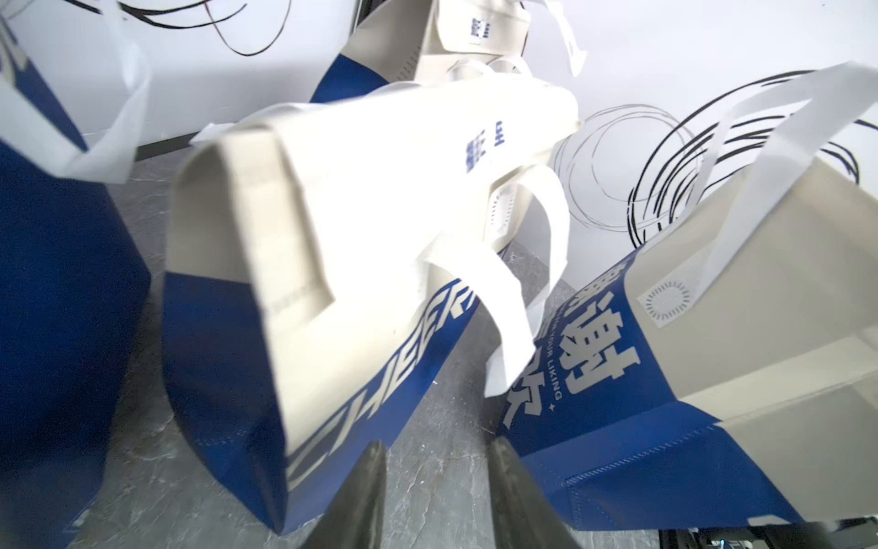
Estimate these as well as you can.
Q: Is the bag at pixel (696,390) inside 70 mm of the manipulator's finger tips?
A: No
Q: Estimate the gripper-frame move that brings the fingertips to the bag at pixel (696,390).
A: 151 mm to the right, 46 mm down, 68 mm forward
